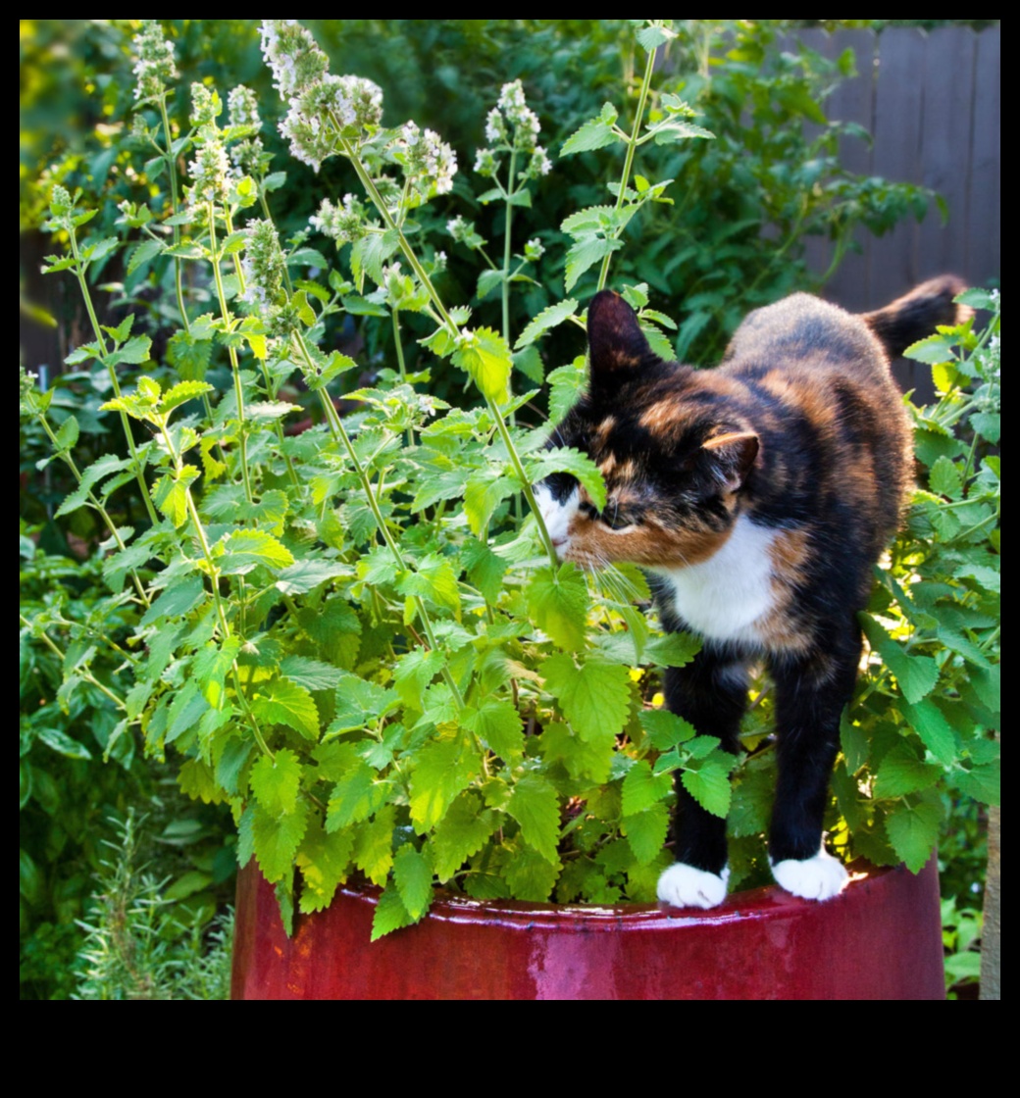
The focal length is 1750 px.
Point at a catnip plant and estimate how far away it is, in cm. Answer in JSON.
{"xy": [430, 527], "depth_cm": 105.1}
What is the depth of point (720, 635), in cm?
102.3
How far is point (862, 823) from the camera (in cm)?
101.2
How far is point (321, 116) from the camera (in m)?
0.864
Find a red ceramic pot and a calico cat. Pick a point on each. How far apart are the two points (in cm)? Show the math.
Red ceramic pot: pixel (605, 947), depth ≈ 89.7 cm
Calico cat: pixel (751, 531), depth ≈ 99.4 cm
Gap across the image ≈ 23.2 cm
Depth gap = 99.4 − 89.7 = 9.7 cm
Straight-line distance = √(gap across the image² + depth gap²) = √(23.2² + 9.7²) = 25.1 cm
